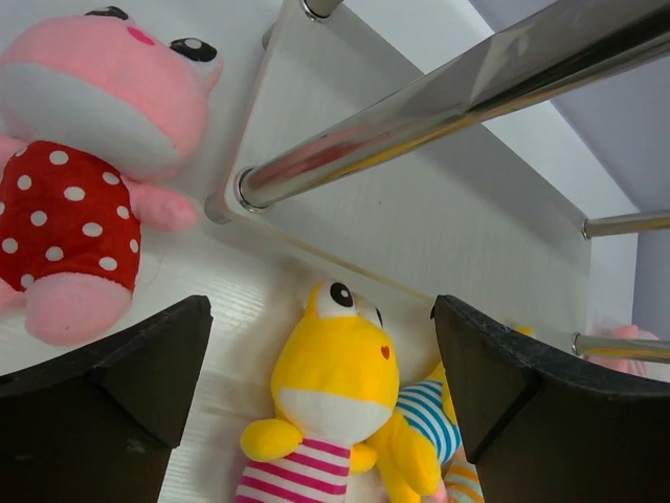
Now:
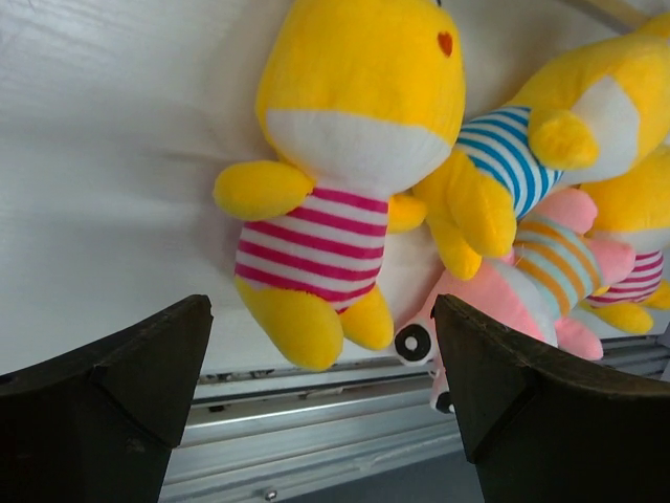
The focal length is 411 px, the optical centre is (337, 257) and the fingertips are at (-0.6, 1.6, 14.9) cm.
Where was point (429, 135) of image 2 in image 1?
[378, 406]
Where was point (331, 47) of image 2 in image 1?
[322, 354]
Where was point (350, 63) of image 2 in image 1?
[332, 364]
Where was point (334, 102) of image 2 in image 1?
[322, 386]
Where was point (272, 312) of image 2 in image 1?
out of view
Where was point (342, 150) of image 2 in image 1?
[324, 415]
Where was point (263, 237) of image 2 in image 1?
[265, 475]
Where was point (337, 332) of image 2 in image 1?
out of view
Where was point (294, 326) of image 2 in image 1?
out of view
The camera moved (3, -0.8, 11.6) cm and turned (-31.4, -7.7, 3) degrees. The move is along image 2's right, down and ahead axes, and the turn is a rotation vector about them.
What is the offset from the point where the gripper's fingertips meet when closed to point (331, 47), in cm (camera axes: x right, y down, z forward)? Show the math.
Match in image 1: (322, 354)
Lens distortion: small
Corrected for the turn = (322, 354) rotated by (31.4, 7.7, -3) degrees = (378, 121)
Disparity in y = 121 - 47 = 74 px
Pixels from centre = 121 - 257 = -136 px
Depth = (focal length * move down - pixels from centre * move ahead) / disparity = (411 * (-0.8) - (-136) * 11.6) / 74 = (-328.8 - (-1577.6)) / 74 = 1248.8 / 74 = 16.9 cm
Right of the camera = (x - centre x) * depth / focal length = (331 - 337) * 16.9 / 411 = -0.2 cm
Down from the camera = (y - centre y) * depth / focal length = (47 - 257) * 16.9 / 411 = -8.6 cm
Offset = (right, down, depth) - fingertips = (-0.2, -8.6, 16.9) - (-0.6, 1.6, 14.9) = (0.4, -10.2, 2.0) cm
Between the fingers? no
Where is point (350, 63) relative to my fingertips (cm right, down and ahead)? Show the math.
Match in image 1: (332, 364)
Lens distortion: small
Corrected for the turn = (332, 364) rotated by (31.4, 7.7, -3) degrees = (389, 131)
Disparity in y = 131 - 63 = 68 px
Pixels from centre = 131 - 257 = -126 px
Depth = (focal length * move down - pixels from centre * move ahead) / disparity = (411 * (-0.8) - (-126) * 11.6) / 68 = (-328.8 - (-1461.6)) / 68 = 1132.8 / 68 = 16.7 cm
Right of the camera = (x - centre x) * depth / focal length = (350 - 337) * 16.7 / 411 = 0.5 cm
Down from the camera = (y - centre y) * depth / focal length = (63 - 257) * 16.7 / 411 = -7.9 cm
Offset = (right, down, depth) - fingertips = (0.5, -7.9, 16.7) - (-0.6, 1.6, 14.9) = (1.1, -9.5, 1.8) cm
Between the fingers? no
